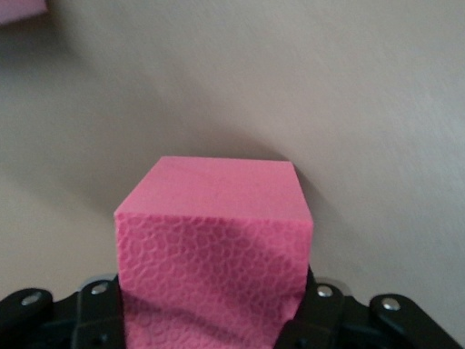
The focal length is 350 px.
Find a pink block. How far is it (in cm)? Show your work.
Location: (213, 231)
Edges: (118, 253), (308, 253)
Span in pixels = 308 - 118 = 190 px
Real span ≈ 5.7 cm
Distance = focal length × real span / span in pixels = 350 × 5.7 / 190 = 10.5 cm
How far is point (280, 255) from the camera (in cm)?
10.4
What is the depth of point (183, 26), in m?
0.156
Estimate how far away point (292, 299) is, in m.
0.107
